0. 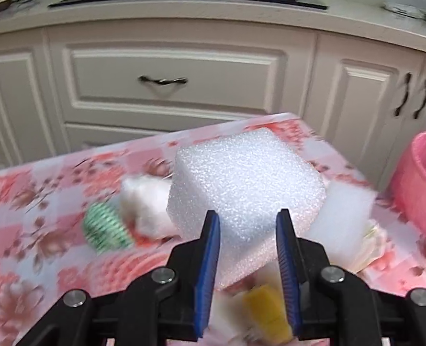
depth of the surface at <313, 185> 14.6 centimeters.
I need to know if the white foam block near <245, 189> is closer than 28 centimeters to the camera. Yes.
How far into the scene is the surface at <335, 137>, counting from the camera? 77.0 centimeters.
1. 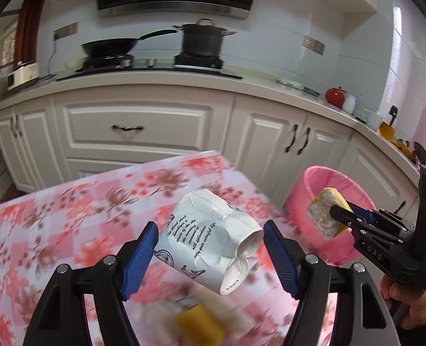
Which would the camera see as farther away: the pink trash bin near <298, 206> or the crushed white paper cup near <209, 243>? The pink trash bin.
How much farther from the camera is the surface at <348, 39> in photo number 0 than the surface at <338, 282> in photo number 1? 52.6 centimeters.
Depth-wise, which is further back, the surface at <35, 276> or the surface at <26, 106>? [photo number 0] The surface at <26, 106>.
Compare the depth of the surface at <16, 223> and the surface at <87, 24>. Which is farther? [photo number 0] The surface at <87, 24>.
